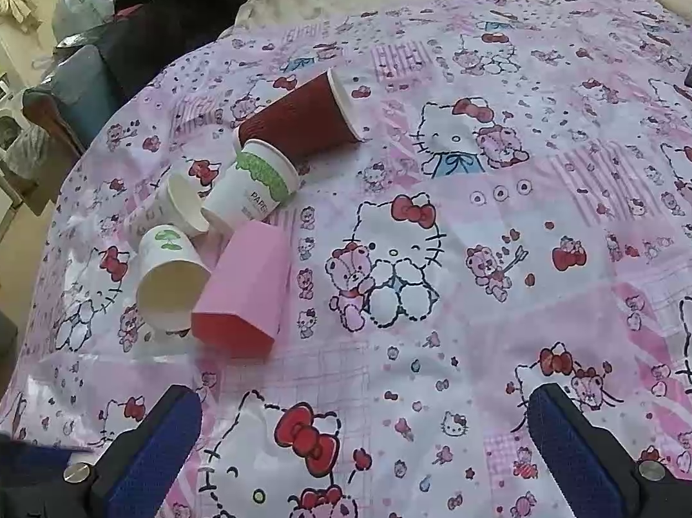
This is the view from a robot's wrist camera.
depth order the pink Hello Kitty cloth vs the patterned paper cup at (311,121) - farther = patterned paper cup
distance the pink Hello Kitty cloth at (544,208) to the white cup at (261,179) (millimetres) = 250
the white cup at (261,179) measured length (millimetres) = 91
